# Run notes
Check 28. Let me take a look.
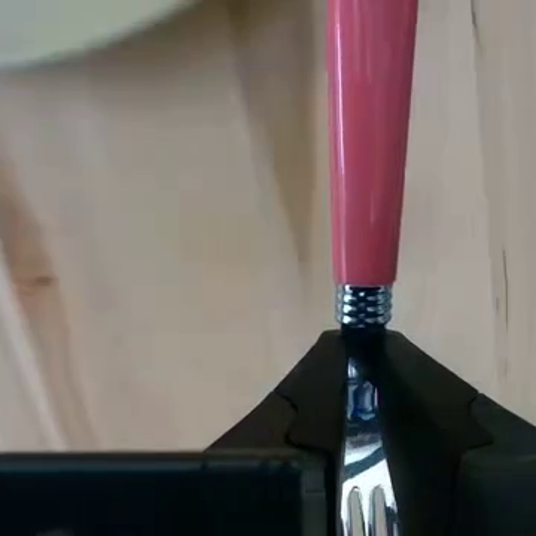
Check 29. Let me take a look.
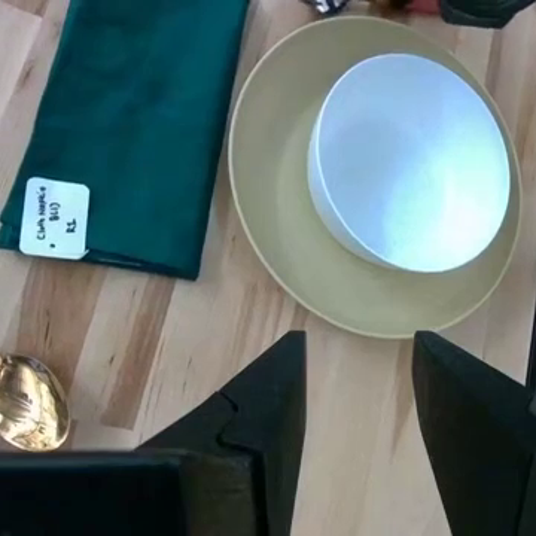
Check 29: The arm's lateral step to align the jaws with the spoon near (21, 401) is 18.7 cm to the left.
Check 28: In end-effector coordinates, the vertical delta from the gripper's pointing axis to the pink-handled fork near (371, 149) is 4.7 cm up.
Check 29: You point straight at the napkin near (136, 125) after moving 14.0 cm to the left and 3.8 cm up.
